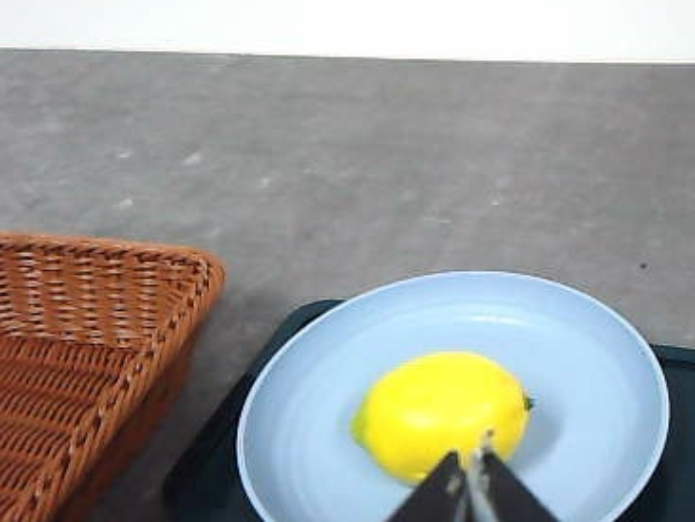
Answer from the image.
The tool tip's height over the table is 213 millimeters.
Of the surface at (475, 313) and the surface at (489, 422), the surface at (475, 313) is lower.
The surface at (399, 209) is 0 millimeters above the table.
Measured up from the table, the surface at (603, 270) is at 0 millimeters.
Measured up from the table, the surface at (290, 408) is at 20 millimeters.
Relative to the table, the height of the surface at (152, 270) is 58 millimeters.
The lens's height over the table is 312 millimeters.
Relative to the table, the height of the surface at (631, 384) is 22 millimeters.
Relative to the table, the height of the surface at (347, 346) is 23 millimeters.
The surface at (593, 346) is 23 millimeters above the table.
